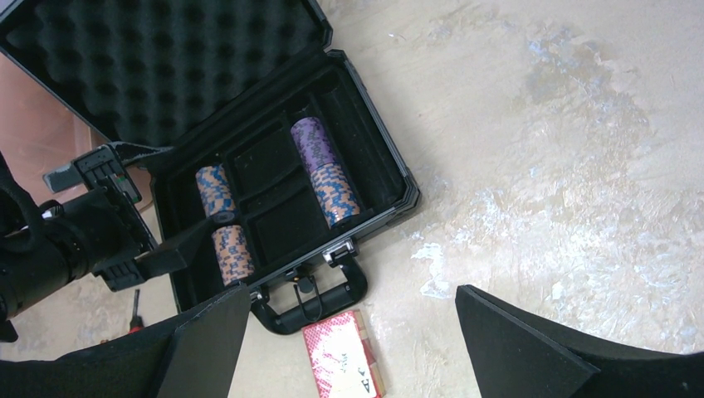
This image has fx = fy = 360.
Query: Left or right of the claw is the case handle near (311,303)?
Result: Left.
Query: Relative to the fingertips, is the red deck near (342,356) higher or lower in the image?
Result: Lower.
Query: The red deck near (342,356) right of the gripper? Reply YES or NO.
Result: NO.
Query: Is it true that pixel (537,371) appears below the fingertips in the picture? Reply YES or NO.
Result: YES.
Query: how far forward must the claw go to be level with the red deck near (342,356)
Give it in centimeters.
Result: 8.8 cm.
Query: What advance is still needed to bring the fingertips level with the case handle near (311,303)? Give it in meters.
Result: 0.139 m.
